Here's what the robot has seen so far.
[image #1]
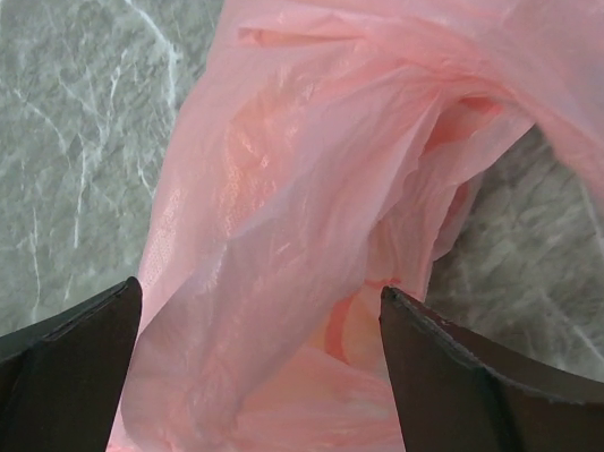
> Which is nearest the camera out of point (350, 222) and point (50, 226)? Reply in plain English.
Out of point (350, 222) and point (50, 226), closest to the camera is point (350, 222).
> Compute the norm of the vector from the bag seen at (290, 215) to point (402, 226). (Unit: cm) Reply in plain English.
Measured point to point, the bag seen at (290, 215) and point (402, 226) are 7.5 centimeters apart.
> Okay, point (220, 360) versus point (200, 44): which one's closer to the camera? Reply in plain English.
Checking point (220, 360) against point (200, 44), the one with less depth is point (220, 360).
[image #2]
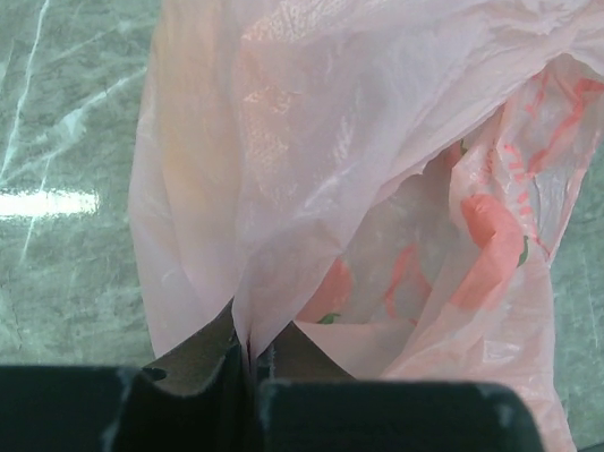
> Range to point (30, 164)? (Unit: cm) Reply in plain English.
From the lens, point (30, 164) is about 23.1 centimeters away.
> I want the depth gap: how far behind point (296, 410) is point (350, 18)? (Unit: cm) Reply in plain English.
The range offset of point (350, 18) beyond point (296, 410) is 12.5 centimeters.
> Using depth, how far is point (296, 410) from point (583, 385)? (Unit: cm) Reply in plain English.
A straight line from point (296, 410) to point (583, 385) would be 43.8 centimeters long.
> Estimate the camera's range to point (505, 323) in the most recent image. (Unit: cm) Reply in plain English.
Point (505, 323) in the most recent image sits 19.8 centimeters from the camera.
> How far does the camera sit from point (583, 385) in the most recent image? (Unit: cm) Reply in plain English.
From the lens, point (583, 385) in the most recent image is about 37.9 centimeters away.
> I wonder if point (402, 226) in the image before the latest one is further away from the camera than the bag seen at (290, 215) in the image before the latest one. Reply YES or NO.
YES
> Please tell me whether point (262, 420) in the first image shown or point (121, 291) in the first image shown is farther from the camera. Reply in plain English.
Between point (262, 420) in the first image shown and point (121, 291) in the first image shown, the greater distance from the camera belongs to point (262, 420) in the first image shown.
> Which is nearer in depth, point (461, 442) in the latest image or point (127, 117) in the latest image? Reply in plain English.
Between point (461, 442) in the latest image and point (127, 117) in the latest image, the one more in the foreground is point (461, 442) in the latest image.
